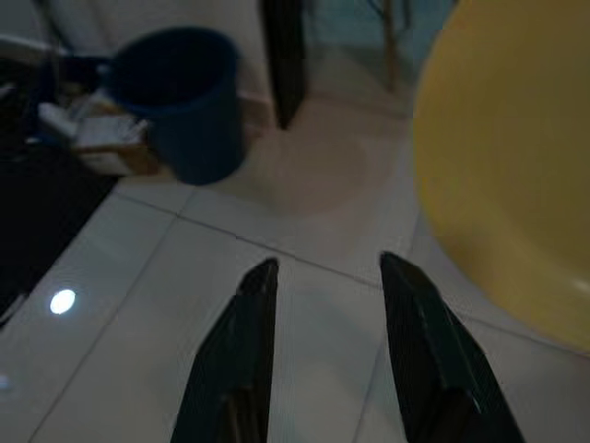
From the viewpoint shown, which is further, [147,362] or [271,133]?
[271,133]

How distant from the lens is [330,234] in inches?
34.29

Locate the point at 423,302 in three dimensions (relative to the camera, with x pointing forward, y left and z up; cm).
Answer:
(7.9, -2.6, -1.7)

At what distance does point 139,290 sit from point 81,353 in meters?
0.168

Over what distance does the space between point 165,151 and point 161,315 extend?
0.368 meters

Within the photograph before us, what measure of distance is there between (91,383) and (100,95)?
0.713 meters

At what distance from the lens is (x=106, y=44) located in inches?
40.90

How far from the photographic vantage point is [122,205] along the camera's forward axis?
946mm

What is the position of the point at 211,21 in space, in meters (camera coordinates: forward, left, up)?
(0.859, 0.203, 0.456)

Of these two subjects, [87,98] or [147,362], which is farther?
[87,98]

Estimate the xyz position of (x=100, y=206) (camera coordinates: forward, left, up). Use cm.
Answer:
(95.1, 50.7, 3.8)

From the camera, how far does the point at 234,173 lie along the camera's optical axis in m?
0.977

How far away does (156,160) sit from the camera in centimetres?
97.8

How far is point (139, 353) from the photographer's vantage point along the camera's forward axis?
78.5 centimetres

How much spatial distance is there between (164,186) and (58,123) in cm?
34.6

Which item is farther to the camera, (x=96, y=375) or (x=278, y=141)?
(x=278, y=141)

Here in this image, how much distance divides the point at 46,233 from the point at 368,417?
0.854 m

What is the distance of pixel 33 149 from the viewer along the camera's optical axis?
1067mm

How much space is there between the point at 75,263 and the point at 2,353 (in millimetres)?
225

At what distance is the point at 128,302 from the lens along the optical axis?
831 mm

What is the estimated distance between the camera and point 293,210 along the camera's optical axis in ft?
2.981
